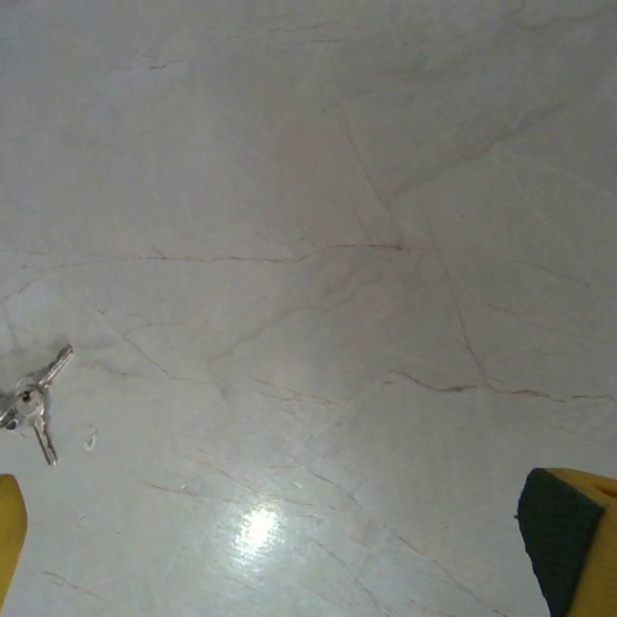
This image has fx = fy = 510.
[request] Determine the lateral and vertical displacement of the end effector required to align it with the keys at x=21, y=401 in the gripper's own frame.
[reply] 11.9cm to the left and 7.4cm down.
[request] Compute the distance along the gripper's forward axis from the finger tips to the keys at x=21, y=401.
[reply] 12.9cm.
